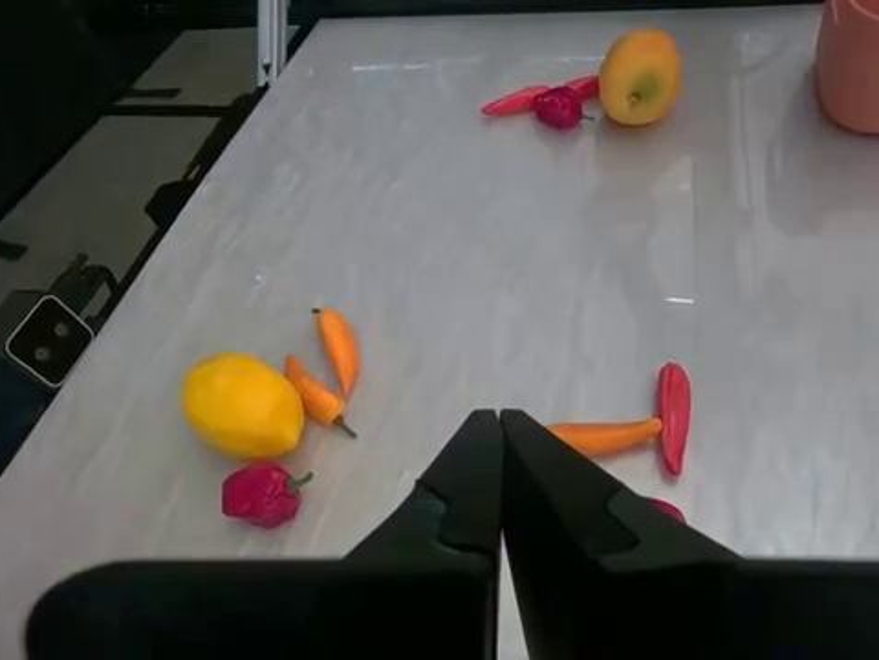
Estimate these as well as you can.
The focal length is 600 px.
the fruit at <244, 409> - width: 5cm.
the red pepper at <671, 378> camera depth: 29cm.
